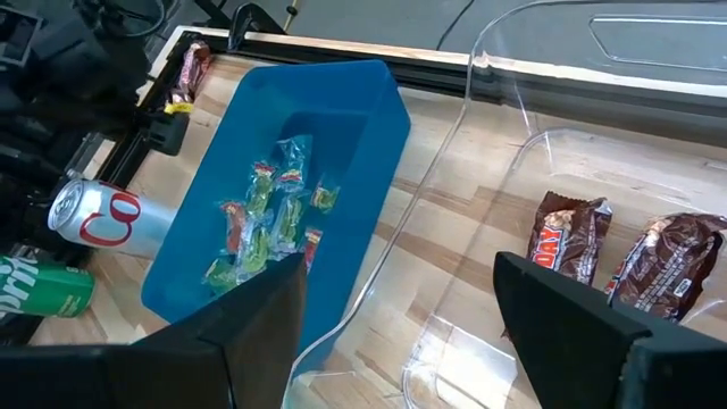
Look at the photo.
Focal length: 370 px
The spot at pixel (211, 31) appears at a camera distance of 58 cm.
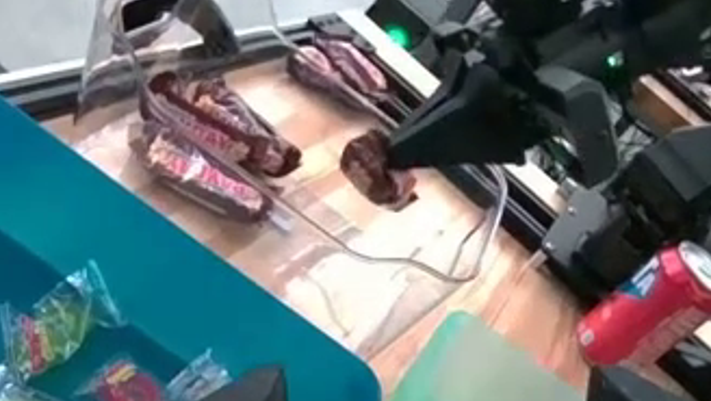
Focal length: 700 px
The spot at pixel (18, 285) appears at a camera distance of 36 cm.
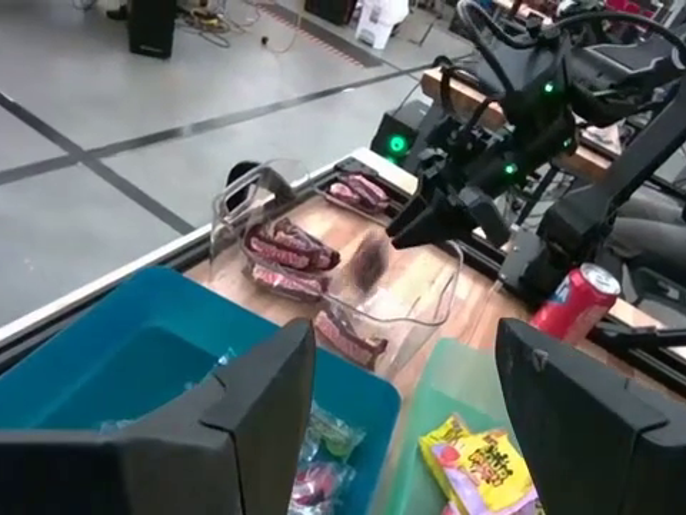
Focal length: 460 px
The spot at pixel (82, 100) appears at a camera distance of 242 cm.
